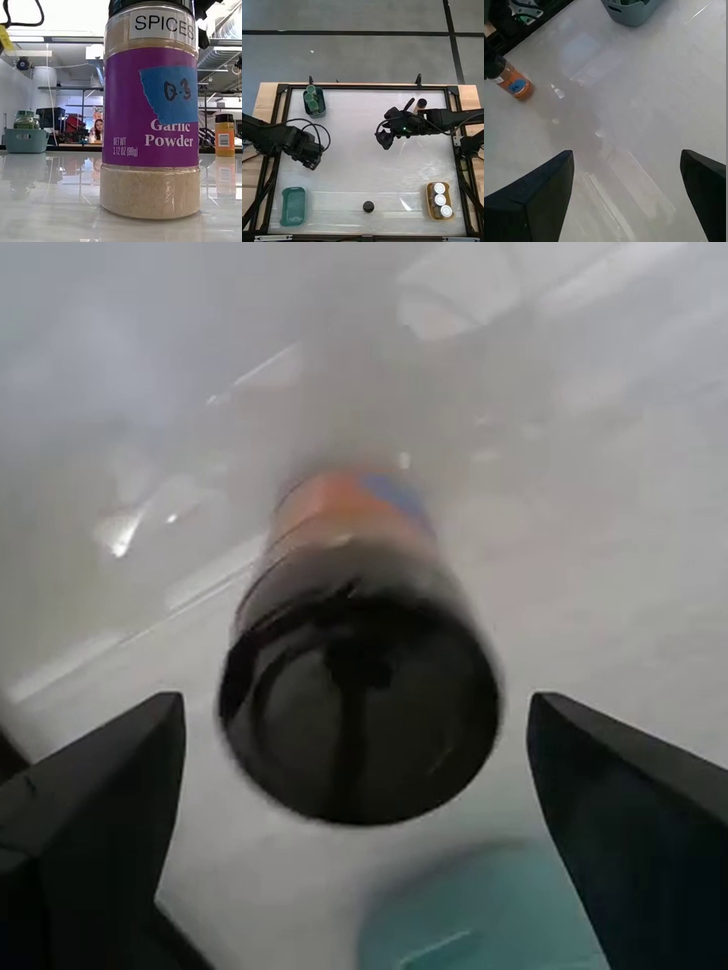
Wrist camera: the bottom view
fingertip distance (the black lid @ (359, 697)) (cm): 1.2
